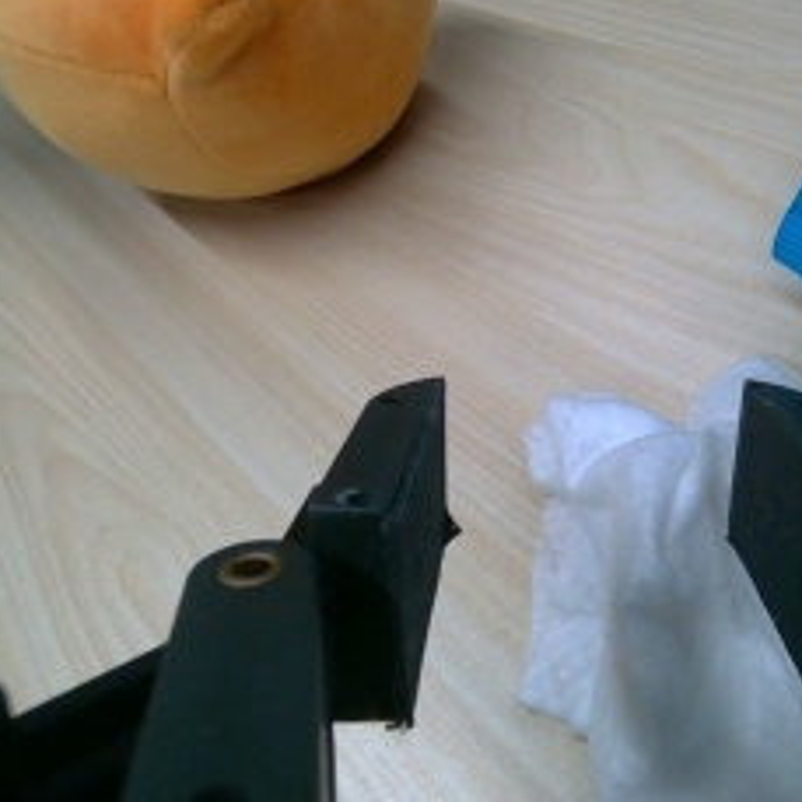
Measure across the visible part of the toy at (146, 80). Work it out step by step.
Actual size ~ 11.1 cm
Edges: (1, 80), (415, 80)
Size in pixels = 415 - 1 = 414 px
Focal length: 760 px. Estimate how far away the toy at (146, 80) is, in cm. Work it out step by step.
Distance = focal length * actual size / size in pixels = 760 * 11.1 / 414 = 20.4 cm
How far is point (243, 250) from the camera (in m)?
0.250
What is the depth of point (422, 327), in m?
0.207
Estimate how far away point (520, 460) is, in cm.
17.4
